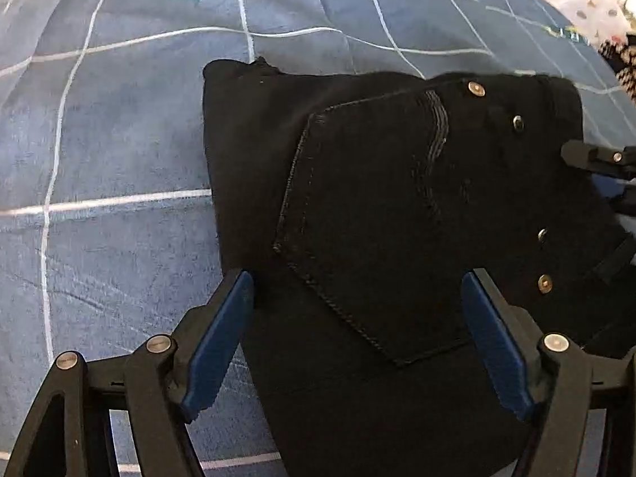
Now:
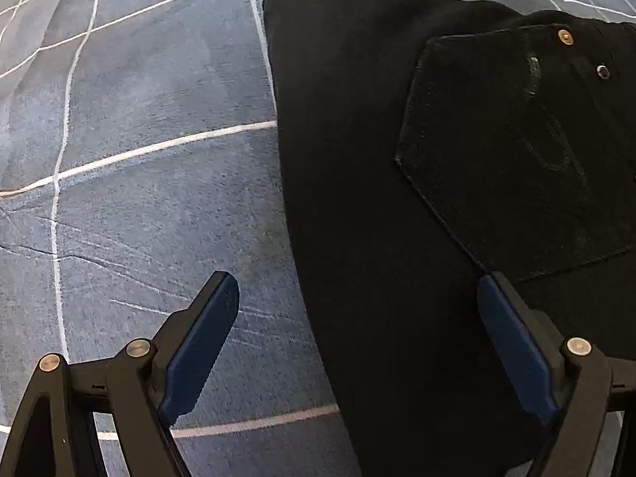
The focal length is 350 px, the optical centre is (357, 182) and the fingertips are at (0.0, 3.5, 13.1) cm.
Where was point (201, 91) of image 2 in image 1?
[197, 145]
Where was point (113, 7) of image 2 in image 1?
[110, 28]
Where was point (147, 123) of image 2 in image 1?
[142, 169]
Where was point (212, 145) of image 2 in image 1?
[207, 203]
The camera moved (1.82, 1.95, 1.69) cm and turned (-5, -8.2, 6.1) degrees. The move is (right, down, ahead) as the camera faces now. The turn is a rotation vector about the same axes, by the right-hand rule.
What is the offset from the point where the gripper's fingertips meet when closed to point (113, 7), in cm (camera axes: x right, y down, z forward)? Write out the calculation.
Match in image 1: (110, 28)
Lens distortion: too large to triangulate
Estimated depth: about 19.1 cm
Right of the camera: about -18.5 cm
Down from the camera: about -13.2 cm
Offset = (right, down, depth) - fingertips = (-18.5, -13.2, 19.1) - (0.0, 3.5, 13.1) = (-18.5, -16.7, 6.0) cm
Between the fingers? no
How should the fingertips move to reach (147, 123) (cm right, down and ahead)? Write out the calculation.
Match in image 1: (142, 169)
Lens distortion: large, but it has little effect on this depth
Without the rotation = (142, 169) rotated by (5, 8.2, -6.1) degrees = (203, 159)
Parallax in x = 203 - 147 = 56 px
Pixels from centre = 203 - 357 = -154 px
Depth = (focal length * move right - pixels from centre * move ahead) / parallax = (350 * 1.82 - (-154) * 1.69) / 56 = (637 - (-260.26)) / 56 = 897.26 / 56 = 16.0 cm
Right of the camera: about -11.2 cm
Down from the camera: about -3.1 cm
Offset = (right, down, depth) - fingertips = (-11.2, -3.1, 16.0) - (0.0, 3.5, 13.1) = (-11.2, -6.6, 2.9) cm
Between the fingers? no
